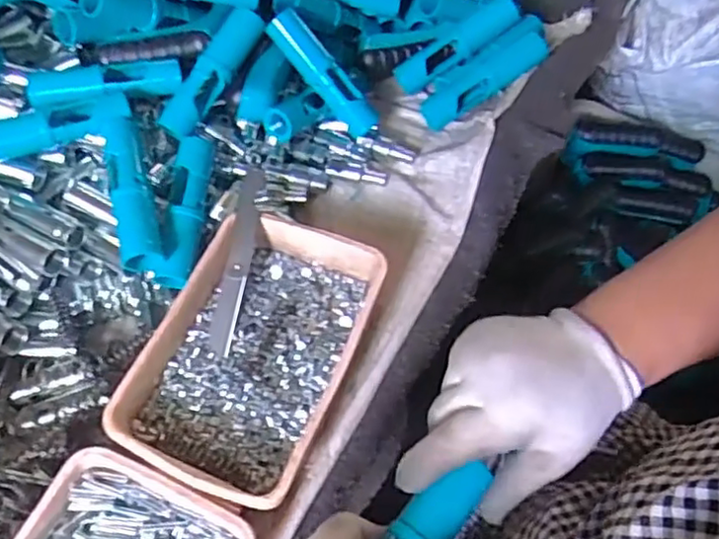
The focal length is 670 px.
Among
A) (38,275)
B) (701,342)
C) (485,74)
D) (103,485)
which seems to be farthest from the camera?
(485,74)

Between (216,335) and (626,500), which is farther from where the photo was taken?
(216,335)

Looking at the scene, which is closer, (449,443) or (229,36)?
(449,443)

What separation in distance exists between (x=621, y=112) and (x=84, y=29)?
709 mm

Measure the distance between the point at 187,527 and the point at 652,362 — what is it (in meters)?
0.300

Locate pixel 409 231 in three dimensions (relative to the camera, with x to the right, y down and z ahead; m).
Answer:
(0.041, -0.031, 0.558)

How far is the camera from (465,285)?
545 millimetres

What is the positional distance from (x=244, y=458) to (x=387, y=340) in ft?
0.446

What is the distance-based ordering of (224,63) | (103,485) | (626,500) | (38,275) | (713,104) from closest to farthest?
(626,500) → (103,485) → (38,275) → (224,63) → (713,104)

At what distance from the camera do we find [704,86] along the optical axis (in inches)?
33.41

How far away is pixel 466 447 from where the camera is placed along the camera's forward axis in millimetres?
339

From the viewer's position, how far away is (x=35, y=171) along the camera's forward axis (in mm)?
531

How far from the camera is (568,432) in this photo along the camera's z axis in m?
0.348

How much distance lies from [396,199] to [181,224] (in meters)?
0.183

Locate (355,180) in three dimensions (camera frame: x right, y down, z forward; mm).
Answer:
(-4, -77, 578)

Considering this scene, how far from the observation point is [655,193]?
883 millimetres

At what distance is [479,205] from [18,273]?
36.1 cm

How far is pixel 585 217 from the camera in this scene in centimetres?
85.8

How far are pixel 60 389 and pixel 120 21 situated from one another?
0.313m

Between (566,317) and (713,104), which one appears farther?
(713,104)

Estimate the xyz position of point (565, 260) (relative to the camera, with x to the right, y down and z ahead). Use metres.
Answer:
(0.251, -0.011, 0.827)

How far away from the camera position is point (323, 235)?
0.509m

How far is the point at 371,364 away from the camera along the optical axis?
1.617ft
